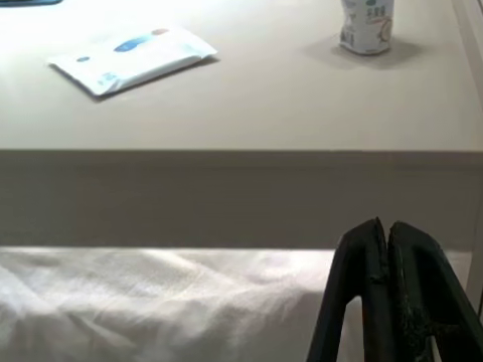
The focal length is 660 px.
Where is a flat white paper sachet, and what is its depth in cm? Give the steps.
Position in the image: (134, 57)
Edge pixels: (72, 79), (203, 40)
Apparent size = √((203 − 72)² + (79 − 40)²) = 137 px
Physical size ≈ 12.2 cm
Distance = focal length × physical size ÷ apparent size = 660 × 12.2 ÷ 137 = 58.8 cm
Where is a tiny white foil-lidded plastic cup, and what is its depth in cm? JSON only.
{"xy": [365, 7], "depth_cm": 56.9}
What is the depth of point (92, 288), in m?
0.829
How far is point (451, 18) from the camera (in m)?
0.667
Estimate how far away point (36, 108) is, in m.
0.535
